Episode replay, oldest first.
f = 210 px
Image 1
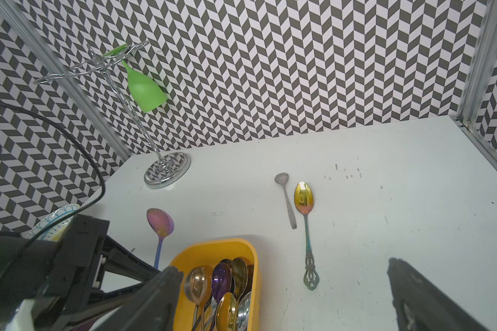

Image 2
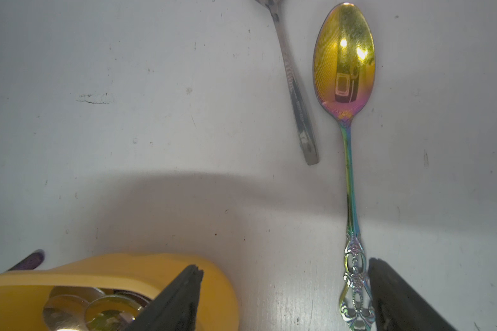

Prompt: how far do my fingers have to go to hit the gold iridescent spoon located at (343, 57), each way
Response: Right 0.048 meters, up 0.076 meters and forward 0.096 meters

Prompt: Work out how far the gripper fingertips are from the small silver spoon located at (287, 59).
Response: 0.141 meters

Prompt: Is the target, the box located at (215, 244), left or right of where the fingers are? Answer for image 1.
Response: Left

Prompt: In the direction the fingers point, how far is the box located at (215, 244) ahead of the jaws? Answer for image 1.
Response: 0.201 meters

